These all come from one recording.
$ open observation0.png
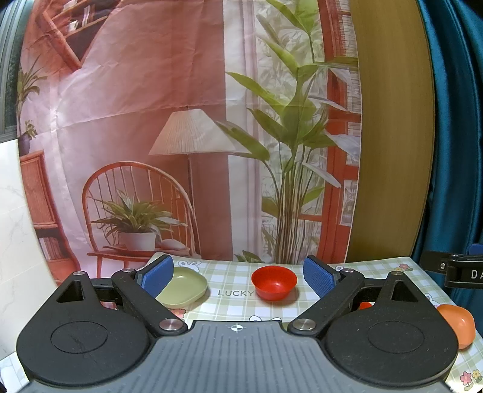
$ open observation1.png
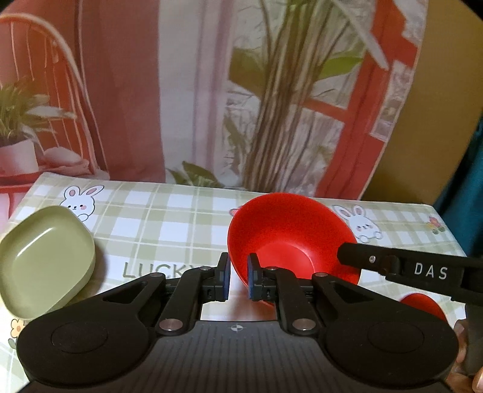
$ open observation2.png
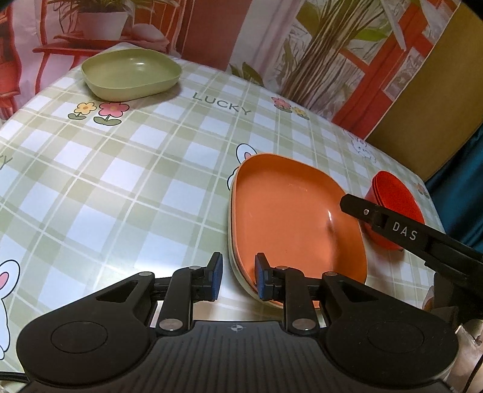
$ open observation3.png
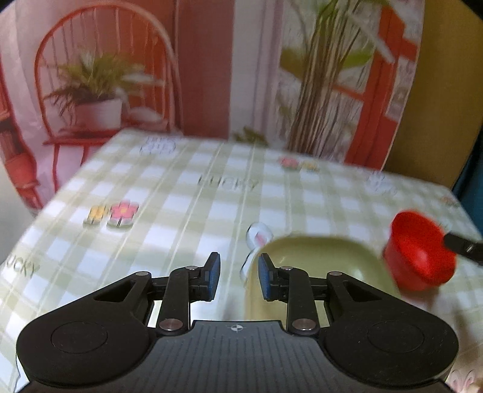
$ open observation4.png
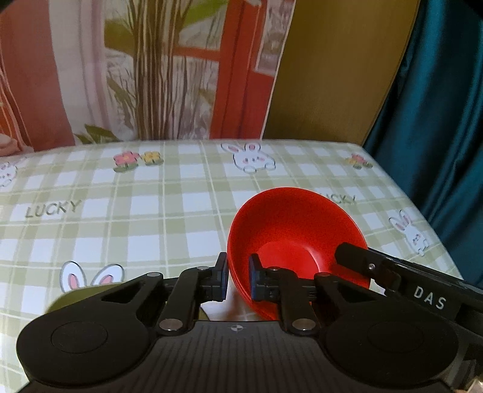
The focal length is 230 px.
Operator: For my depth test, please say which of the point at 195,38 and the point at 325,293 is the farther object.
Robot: The point at 195,38.
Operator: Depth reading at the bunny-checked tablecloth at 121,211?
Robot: About 0.220 metres.
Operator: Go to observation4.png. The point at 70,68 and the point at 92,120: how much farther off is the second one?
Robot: About 0.080 metres.
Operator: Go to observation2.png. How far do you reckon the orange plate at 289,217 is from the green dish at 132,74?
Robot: About 0.296 metres.
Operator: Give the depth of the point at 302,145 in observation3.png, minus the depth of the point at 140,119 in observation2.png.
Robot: 0.221 metres.
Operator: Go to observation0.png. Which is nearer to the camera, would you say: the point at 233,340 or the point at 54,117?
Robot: The point at 233,340.
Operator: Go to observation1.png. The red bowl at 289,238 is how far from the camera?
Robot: About 0.227 metres.
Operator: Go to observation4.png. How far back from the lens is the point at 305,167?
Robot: About 0.343 metres.
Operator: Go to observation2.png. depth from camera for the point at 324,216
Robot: About 0.230 metres.
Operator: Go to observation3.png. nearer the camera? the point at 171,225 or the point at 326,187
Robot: The point at 171,225.
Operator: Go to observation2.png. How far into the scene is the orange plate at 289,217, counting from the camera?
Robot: About 0.216 metres.
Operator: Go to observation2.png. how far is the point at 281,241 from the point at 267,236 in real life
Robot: About 0.013 metres.
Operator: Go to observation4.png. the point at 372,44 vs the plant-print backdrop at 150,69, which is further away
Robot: The point at 372,44.
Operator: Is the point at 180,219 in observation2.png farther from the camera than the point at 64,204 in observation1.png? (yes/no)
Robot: No.
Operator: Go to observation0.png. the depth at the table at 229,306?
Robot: About 0.536 metres.
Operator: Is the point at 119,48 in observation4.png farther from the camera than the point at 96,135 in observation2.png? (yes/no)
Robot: Yes.
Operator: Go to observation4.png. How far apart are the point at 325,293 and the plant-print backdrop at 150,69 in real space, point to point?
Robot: About 0.312 metres.
